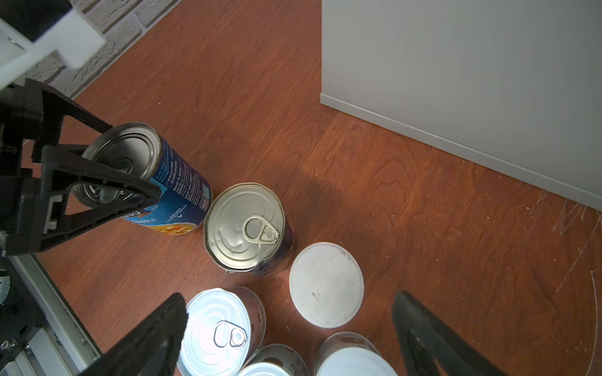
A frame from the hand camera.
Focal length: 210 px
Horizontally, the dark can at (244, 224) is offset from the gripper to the left.
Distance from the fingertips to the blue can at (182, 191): one hundred eighty millimetres.
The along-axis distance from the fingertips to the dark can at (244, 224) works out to eighty-nine millimetres.
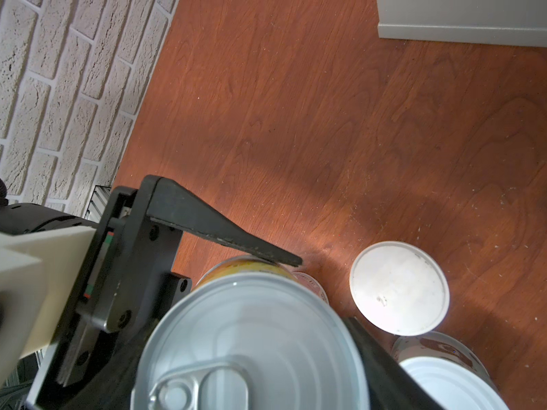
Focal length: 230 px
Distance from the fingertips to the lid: twenty-one millimetres.
